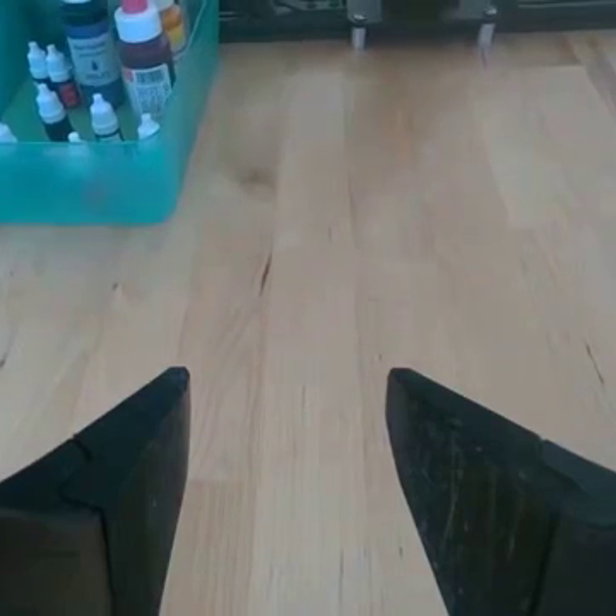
* **the bottle at (144, 43) L-R distance from jaws (cm):** left by 7.2
* **the bottle at (144, 43) distance along gripper axis (cm):** 28.4
* **up/down move to align with the bottle at (144, 43) (tool frame) (cm):** up by 8.7
